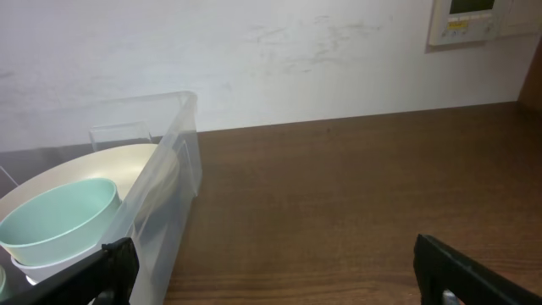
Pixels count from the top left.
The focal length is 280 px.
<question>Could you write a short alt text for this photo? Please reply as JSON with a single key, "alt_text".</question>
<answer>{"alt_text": "A clear bin holding bowls stands at the left of a wooden surface, with a pale wall behind it."}</answer>
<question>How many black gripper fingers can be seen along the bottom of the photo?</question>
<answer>Two fingers</answer>
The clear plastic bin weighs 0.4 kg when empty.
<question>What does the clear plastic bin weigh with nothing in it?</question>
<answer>The clear plastic bin weighs 0.4 kg when empty.</answer>
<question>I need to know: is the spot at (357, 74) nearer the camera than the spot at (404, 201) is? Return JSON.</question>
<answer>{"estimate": false}</answer>
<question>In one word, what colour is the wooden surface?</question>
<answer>Brown</answer>
